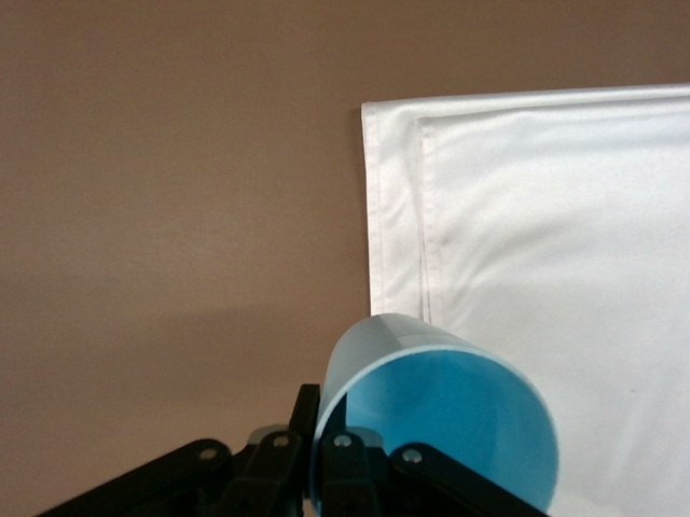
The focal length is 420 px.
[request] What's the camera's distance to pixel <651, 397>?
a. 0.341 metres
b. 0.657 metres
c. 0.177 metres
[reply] a. 0.341 metres
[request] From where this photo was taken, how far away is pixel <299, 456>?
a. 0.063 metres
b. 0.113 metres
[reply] b. 0.113 metres
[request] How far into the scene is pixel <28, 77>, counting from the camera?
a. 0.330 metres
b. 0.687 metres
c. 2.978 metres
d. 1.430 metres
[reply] a. 0.330 metres
